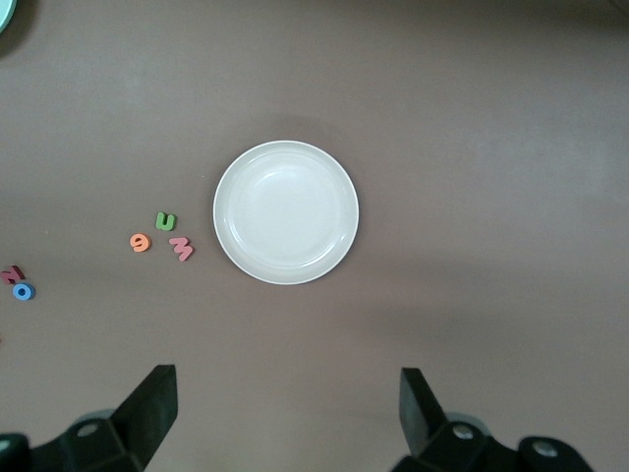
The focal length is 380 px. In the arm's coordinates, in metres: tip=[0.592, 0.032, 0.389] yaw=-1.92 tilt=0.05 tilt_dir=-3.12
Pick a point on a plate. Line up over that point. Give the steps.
Plate: pixel (285, 199)
Where the gripper would land: (301, 235)
Gap right in the image ≈ -0.022 m
Gap up in the image ≈ 0.053 m
Image right, in the arm's axes = (cos(yaw), sin(yaw)) = (cos(-1.92), sin(-1.92)) = (-0.342, -0.940)
Image up, in the arm's axes = (-sin(yaw), cos(yaw)) = (0.940, -0.342)
Move = gap right × image right + gap up × image up = -0.022 × (-0.342, -0.940) + 0.053 × (0.940, -0.342) = (0.057, 0.003) m
New position = tip + move = (0.592, 0.032) + (0.057, 0.003) = (0.649, 0.035) m
Length of the move = √(0.057² + 0.003²) = 0.057 m
Lined up already (within 0.02 m)? 0.057 ≥ 0.02, so no
